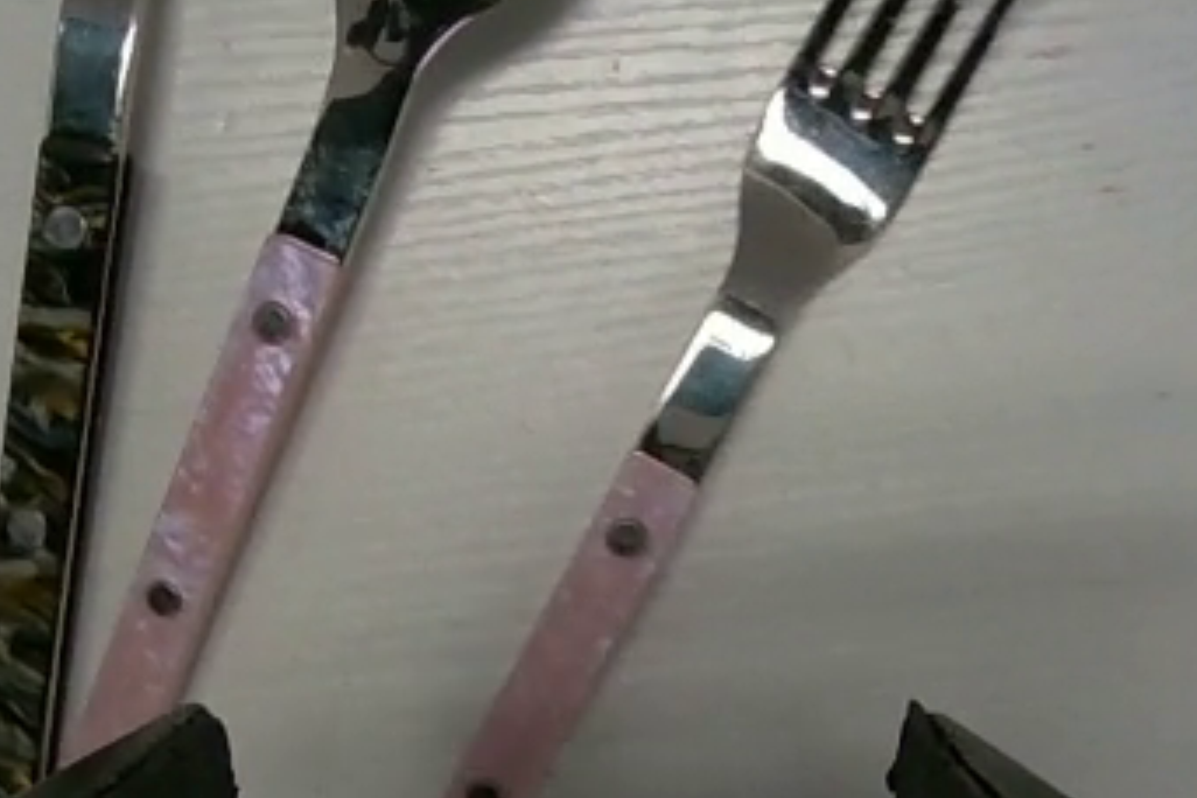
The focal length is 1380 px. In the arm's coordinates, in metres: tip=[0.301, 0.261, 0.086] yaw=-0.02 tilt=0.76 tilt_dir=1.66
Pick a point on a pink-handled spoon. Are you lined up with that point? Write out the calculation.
Pink-handled spoon: pixel (313, 225)
Spot straight below the gripper: (620, 649)
Error right in the image ~ -0.045 m
Error up in the image ~ 0.063 m
Image right, in the arm's axes = (cos(yaw), sin(yaw)) = (cos(-0.02), sin(-0.02)) = (1.000, -0.020)
Image up, in the arm's axes = (-sin(yaw), cos(yaw)) = (0.020, 1.000)
Move = error right * image right + error up * image up = -0.045 * (1.000, -0.020) + 0.063 * (0.020, 1.000) = (-0.044, 0.064) m
New position = tip + move = (0.301, 0.261) + (-0.044, 0.064) = (0.257, 0.325) m
Length of the move = sqrt((-0.044)**2 + 0.064**2) = 0.078 m
Lined up (within 0.02 m)? 0.078 >= 0.02, so no
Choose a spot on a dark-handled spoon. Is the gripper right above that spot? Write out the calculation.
Dark-handled spoon: pixel (64, 260)
Spot straight below the gripper: (620, 649)
Error right in the image ~ -0.082 m
Error up in the image ~ 0.057 m
Image right, in the arm's axes = (cos(yaw), sin(yaw)) = (cos(-0.02), sin(-0.02)) = (1.000, -0.020)
Image up, in the arm's axes = (-sin(yaw), cos(yaw)) = (0.020, 1.000)
Move = error right * image right + error up * image up = -0.082 * (1.000, -0.020) + 0.057 * (0.020, 1.000) = (-0.081, 0.059) m
New position = tip + move = (0.301, 0.261) + (-0.081, 0.059) = (0.220, 0.320) m
Length of the move = sqrt((-0.081)**2 + 0.059**2) = 0.100 m
Lined up (within 0.02 m)? 0.100 >= 0.02, so no
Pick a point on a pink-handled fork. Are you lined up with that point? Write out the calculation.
Pink-handled fork: pixel (656, 484)
Spot straight below the gripper: (620, 649)
Error right in the image ~ 0.005 m
Error up in the image ~ 0.025 m
Image right, in the arm's axes = (cos(yaw), sin(yaw)) = (cos(-0.02), sin(-0.02)) = (1.000, -0.020)
Image up, in the arm's axes = (-sin(yaw), cos(yaw)) = (0.020, 1.000)
Move = error right * image right + error up * image up = 0.005 * (1.000, -0.020) + 0.025 * (0.020, 1.000) = (0.005, 0.025) m
New position = tip + move = (0.301, 0.261) + (0.005, 0.025) = (0.306, 0.286) m
Length of the move = sqrt(0.005**2 + 0.025**2) = 0.025 m
Lined up (within 0.02 m)? 0.025 >= 0.02, so no
